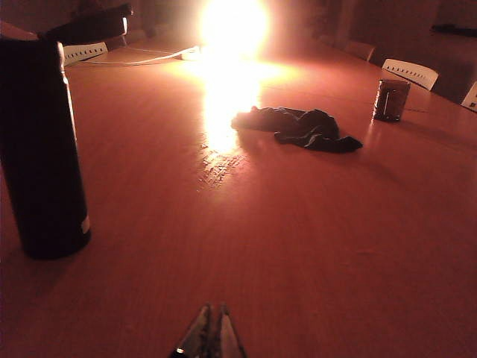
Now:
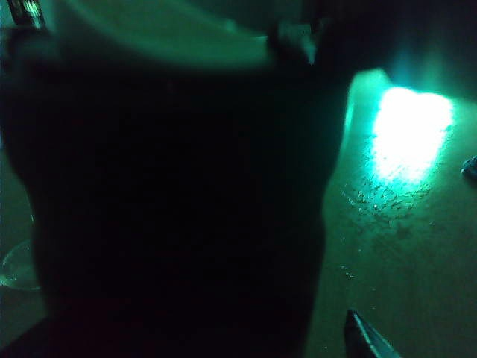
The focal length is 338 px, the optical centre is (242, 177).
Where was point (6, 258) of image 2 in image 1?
out of view
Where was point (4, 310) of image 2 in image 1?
out of view
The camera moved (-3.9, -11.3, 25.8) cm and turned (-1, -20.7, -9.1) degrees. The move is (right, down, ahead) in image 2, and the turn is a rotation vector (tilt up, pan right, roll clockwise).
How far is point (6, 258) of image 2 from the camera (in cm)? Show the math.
In image 1: out of view, so can't triangulate
Depth by eye ≈ 31.7 cm
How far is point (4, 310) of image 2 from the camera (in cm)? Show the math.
In image 1: out of view, so can't triangulate
Depth by eye ≈ 26.3 cm
